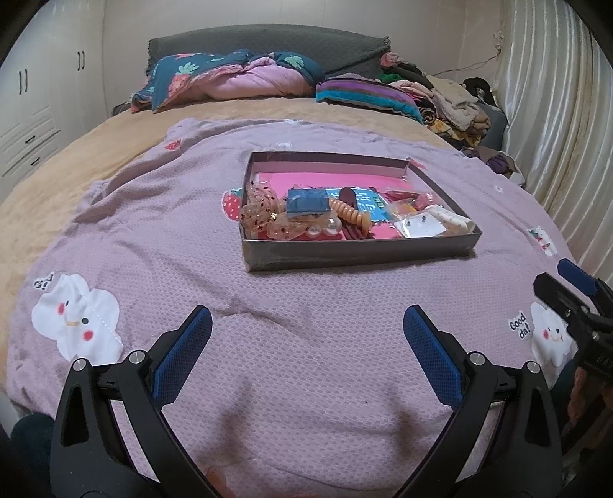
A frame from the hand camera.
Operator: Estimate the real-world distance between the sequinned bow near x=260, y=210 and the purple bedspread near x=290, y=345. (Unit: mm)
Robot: roughly 139 millimeters
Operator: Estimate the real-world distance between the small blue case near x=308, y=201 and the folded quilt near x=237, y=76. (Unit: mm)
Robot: roughly 1197 millimeters
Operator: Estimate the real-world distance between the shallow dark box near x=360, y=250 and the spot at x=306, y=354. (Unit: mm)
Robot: roughly 111 millimeters
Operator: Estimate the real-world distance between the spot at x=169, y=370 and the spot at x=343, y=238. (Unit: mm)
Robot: roughly 233 millimeters
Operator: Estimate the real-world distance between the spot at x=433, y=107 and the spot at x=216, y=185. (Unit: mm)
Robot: roughly 1765 millimeters
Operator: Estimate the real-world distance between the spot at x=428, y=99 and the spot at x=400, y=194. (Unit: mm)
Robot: roughly 1595 millimeters
